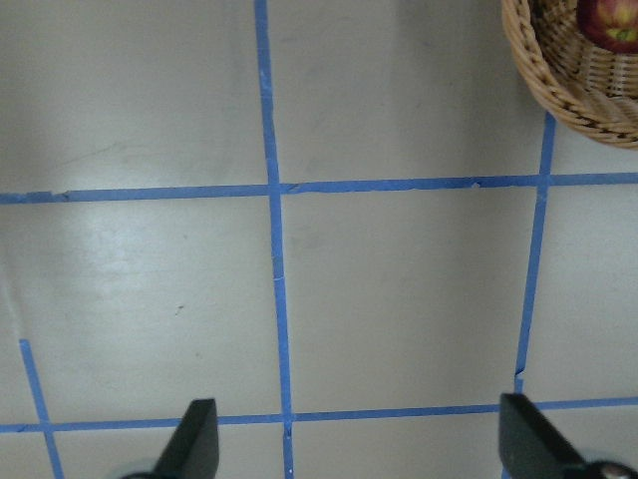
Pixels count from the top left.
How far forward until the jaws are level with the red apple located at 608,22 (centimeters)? 20.1 centimeters
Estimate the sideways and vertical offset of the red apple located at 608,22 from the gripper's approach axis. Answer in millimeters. 197 millimeters right, then 199 millimeters up
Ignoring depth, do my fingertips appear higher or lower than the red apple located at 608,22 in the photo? lower
